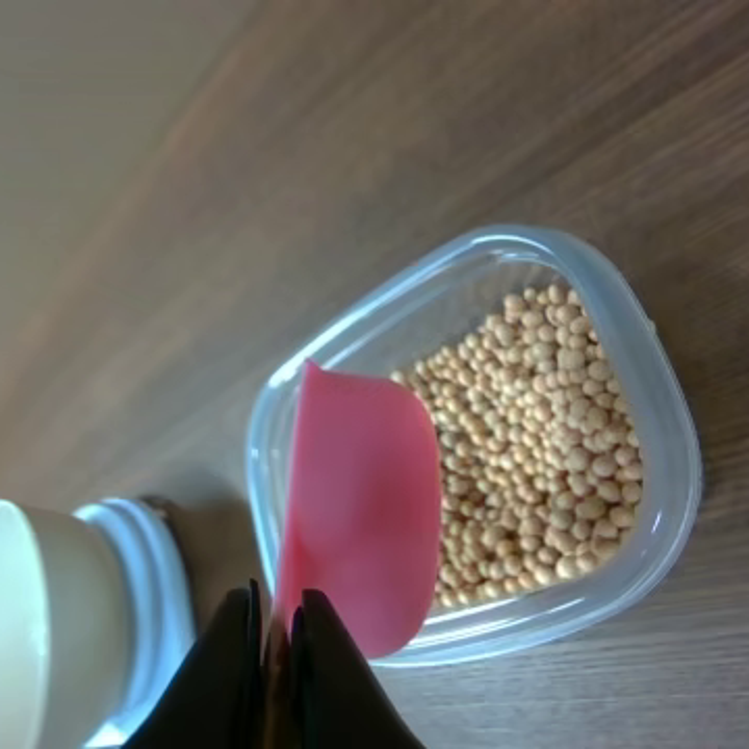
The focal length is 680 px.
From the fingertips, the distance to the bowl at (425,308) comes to 16.0 centimetres.
